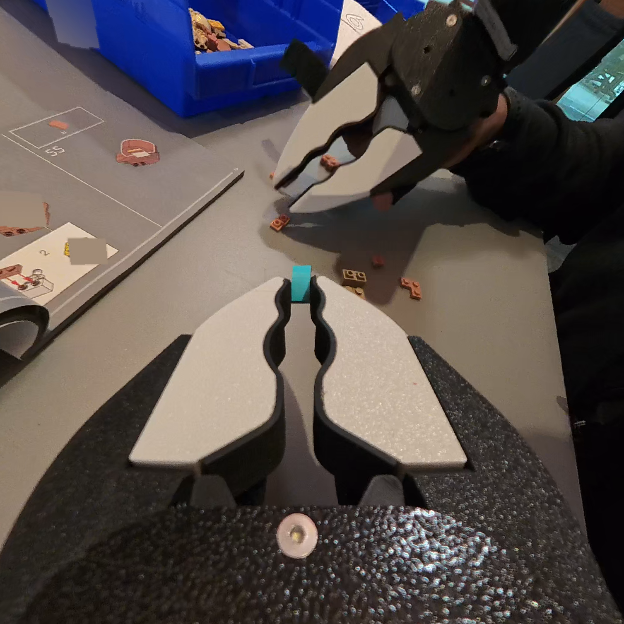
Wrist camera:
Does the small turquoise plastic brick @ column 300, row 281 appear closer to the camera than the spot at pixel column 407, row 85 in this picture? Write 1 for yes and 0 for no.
1
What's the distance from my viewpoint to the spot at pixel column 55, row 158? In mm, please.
204 mm.
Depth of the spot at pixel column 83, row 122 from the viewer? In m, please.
0.230 m.
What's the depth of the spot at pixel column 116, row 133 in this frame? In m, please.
0.235 m.
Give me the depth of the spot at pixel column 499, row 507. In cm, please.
5.8 cm.
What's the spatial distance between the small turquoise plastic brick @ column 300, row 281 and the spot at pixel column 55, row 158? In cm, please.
19.1 cm.
